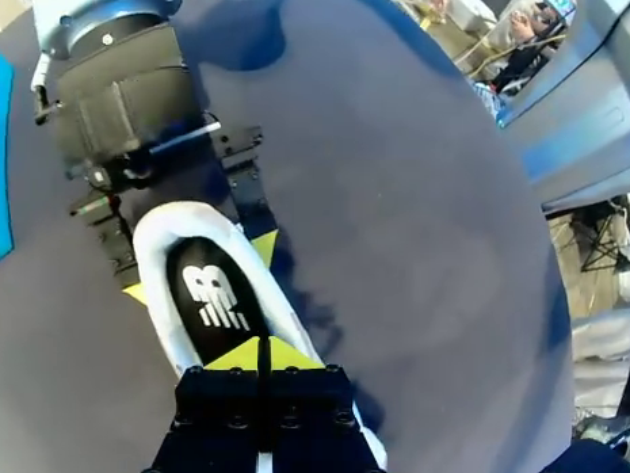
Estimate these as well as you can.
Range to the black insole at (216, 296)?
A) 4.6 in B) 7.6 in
B
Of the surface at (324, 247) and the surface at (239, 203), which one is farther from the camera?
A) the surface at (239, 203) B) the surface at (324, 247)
B
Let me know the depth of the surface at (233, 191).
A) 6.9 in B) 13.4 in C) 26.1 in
A
